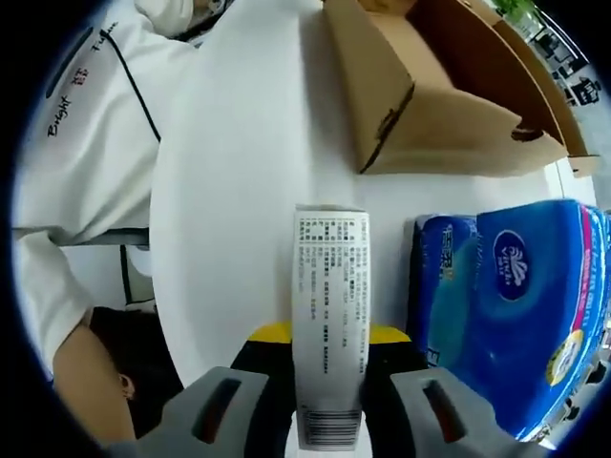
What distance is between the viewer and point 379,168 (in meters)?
0.123

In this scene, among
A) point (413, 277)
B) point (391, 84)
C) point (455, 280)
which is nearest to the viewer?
point (391, 84)

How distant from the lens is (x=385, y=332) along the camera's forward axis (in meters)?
0.087

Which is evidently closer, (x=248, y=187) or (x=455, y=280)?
(x=455, y=280)

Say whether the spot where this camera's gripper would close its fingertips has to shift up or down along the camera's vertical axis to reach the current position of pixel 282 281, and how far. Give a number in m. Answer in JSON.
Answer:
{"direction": "up", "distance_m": 0.022}

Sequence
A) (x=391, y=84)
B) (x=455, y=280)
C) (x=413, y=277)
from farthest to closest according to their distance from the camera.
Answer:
(x=413, y=277) > (x=455, y=280) > (x=391, y=84)

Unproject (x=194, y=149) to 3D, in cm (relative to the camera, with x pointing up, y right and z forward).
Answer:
(7.2, -11.0, 13.7)

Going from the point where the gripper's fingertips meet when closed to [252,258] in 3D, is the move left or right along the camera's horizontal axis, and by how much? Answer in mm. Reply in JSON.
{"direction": "left", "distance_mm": 59}

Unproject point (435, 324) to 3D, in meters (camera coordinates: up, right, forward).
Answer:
(-0.054, 0.067, 0.096)

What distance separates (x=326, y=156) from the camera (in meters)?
0.137

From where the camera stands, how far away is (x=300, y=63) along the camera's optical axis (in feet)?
0.468

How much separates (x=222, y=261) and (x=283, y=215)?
5.6 centimetres

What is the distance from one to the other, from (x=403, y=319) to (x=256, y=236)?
0.123m

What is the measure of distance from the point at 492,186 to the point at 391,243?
0.127 metres

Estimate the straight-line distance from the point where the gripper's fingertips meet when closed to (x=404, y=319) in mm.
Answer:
51

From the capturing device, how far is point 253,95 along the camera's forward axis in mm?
140

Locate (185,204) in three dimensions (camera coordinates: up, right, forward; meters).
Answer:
(0.022, -0.110, 0.134)

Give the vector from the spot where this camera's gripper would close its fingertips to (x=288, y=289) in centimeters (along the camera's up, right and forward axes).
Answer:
(1.6, -3.4, 0.4)

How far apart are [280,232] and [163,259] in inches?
4.32

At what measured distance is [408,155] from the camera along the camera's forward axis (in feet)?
0.324

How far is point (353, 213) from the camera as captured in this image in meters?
0.069

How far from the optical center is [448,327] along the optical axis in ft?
0.276

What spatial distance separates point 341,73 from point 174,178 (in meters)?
0.177

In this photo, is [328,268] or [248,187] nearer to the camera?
[328,268]

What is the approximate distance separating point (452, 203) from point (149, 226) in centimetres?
26.4

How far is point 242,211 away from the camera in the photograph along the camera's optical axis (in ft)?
0.441

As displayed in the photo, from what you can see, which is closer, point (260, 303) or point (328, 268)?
point (328, 268)
